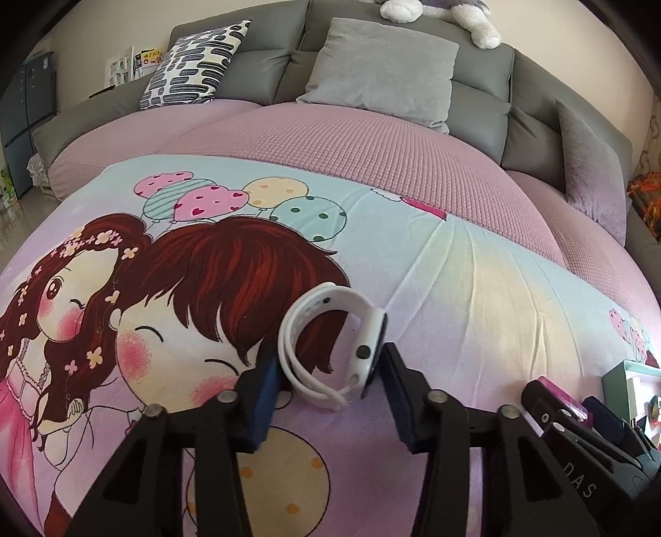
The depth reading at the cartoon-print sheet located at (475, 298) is 6.2 in.
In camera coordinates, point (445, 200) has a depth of 10.9 in.
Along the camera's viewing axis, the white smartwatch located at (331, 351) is 4.9 in out.
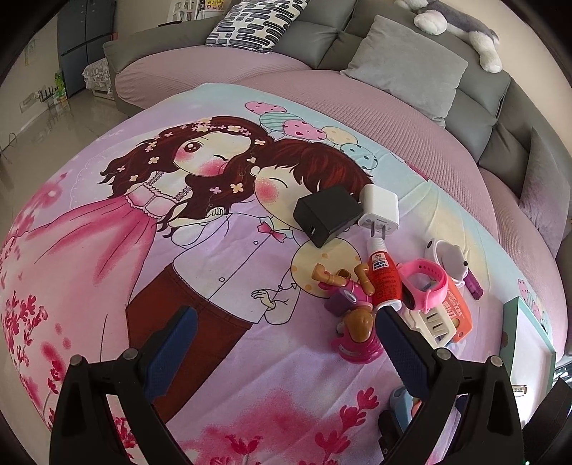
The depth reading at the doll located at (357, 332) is 5.0 in.
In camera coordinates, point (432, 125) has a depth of 19.2 in.
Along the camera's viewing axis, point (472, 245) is 9.5 in out.
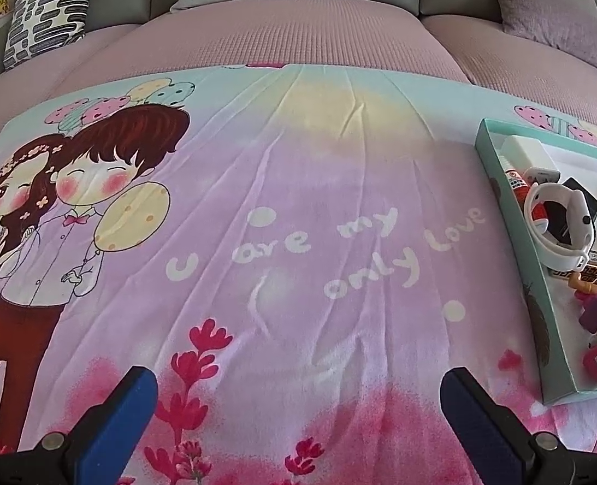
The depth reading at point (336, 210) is 8.8 in.
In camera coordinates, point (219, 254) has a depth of 8.0 in.
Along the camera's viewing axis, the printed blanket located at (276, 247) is 8.1 in out.
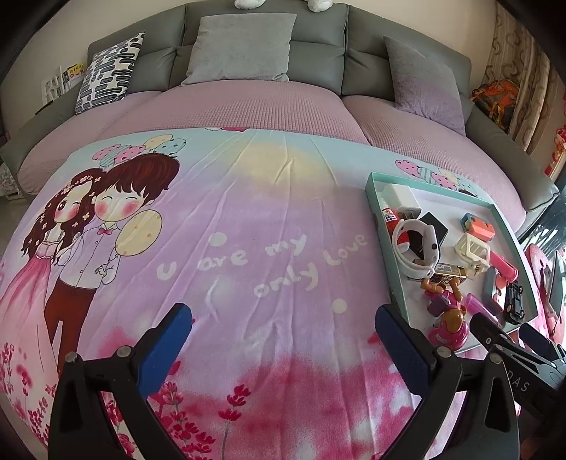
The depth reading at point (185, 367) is 5.5 in.
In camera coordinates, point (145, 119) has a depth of 16.4 in.
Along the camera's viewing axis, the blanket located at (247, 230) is 8.8 in out.
